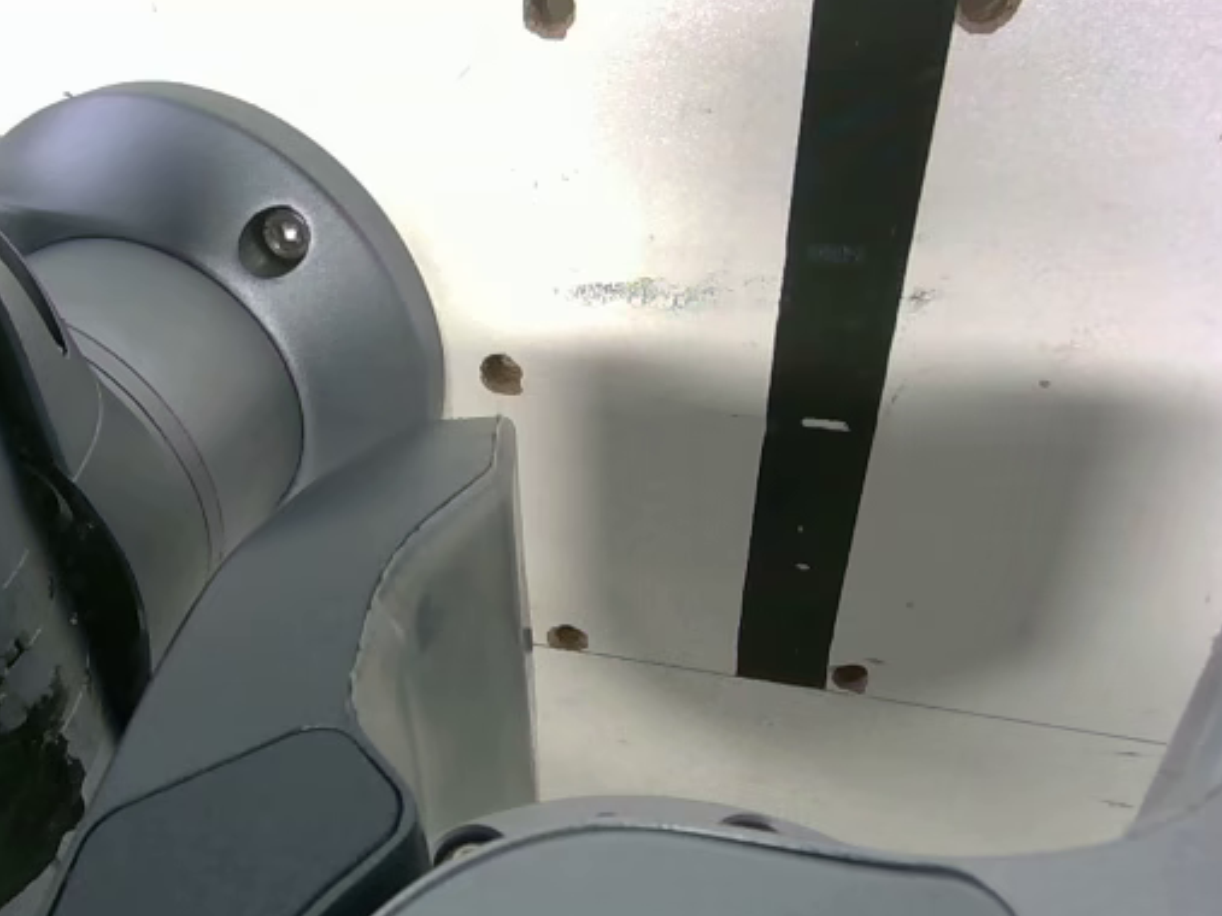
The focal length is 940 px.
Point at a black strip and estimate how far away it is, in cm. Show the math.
Position in the image: (839, 343)
Opposite edges: (781, 291), (897, 314)
Apparent size = sqrt((897 - 781)^2 + (314 - 291)^2) = 118 px
Real size ≈ 2.0 cm
Distance from the camera = focal length * real size / apparent size = 940 * 2.0 / 118 = 15.9 cm
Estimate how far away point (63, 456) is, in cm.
12.3
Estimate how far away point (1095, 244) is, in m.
0.148
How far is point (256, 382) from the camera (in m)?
0.172
